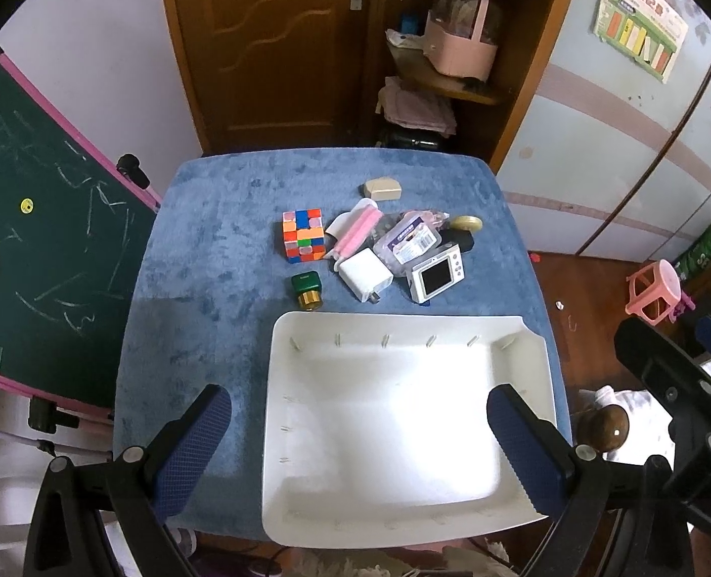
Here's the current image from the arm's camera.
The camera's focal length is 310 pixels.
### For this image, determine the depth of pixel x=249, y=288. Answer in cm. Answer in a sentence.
The camera sees pixel x=249, y=288 at a depth of 42.6 centimeters.

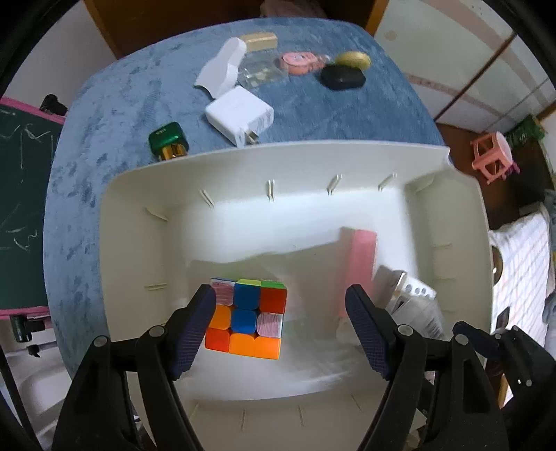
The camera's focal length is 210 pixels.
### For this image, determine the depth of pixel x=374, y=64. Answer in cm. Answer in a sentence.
The camera sees pixel x=374, y=64 at a depth of 25.1 centimeters.

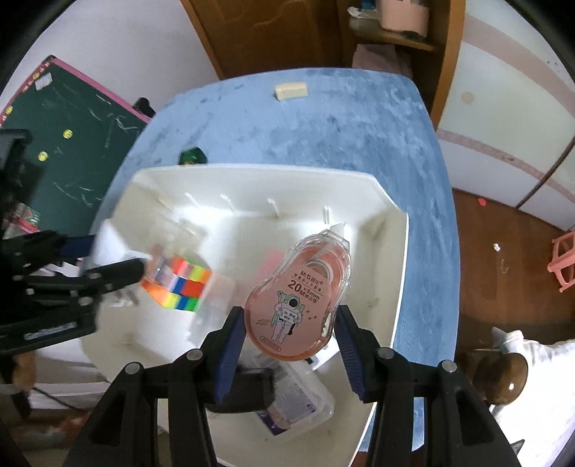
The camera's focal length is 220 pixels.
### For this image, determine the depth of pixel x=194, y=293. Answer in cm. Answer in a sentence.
The camera sees pixel x=194, y=293 at a depth of 22.6 centimeters.

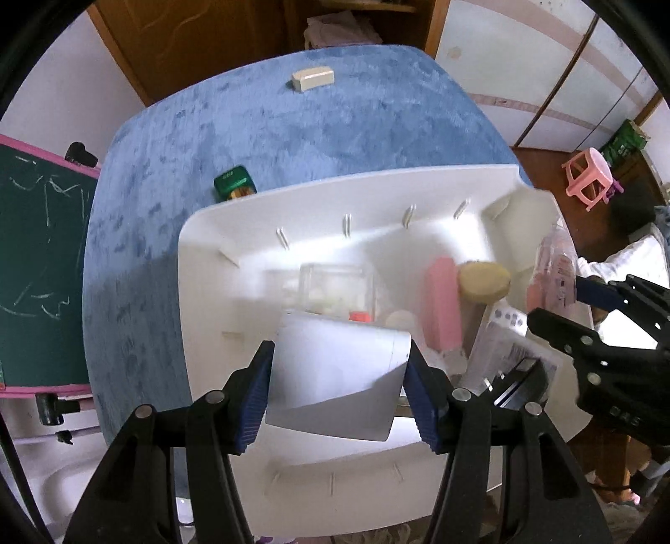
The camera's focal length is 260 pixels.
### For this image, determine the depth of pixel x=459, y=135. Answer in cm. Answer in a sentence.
The camera sees pixel x=459, y=135 at a depth of 28.0 centimeters.

